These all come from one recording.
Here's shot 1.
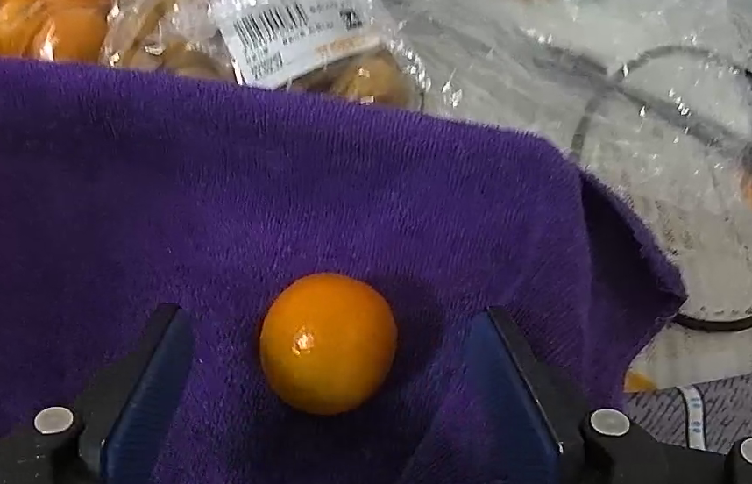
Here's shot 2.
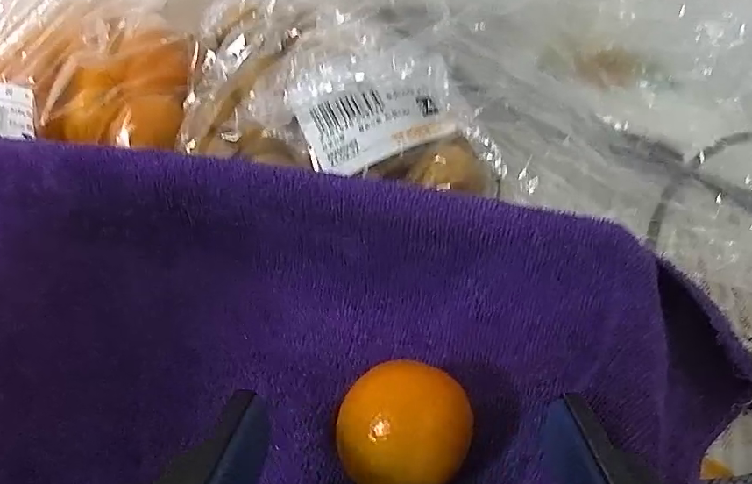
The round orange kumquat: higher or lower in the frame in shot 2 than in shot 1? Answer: lower
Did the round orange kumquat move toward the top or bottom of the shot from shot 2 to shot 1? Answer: top
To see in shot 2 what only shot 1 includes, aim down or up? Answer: down
